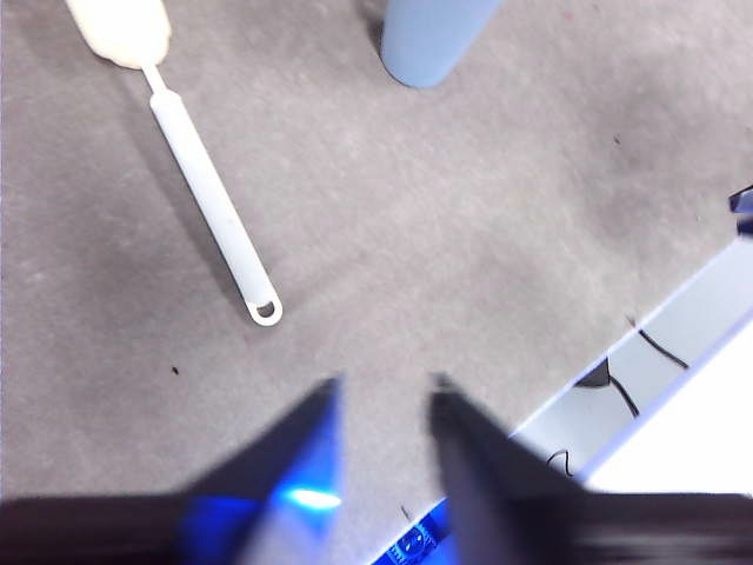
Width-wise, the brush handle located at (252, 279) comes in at 18 millimeters.
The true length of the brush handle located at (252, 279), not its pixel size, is 172 millimeters.
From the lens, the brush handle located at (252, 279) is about 329 millimeters away.
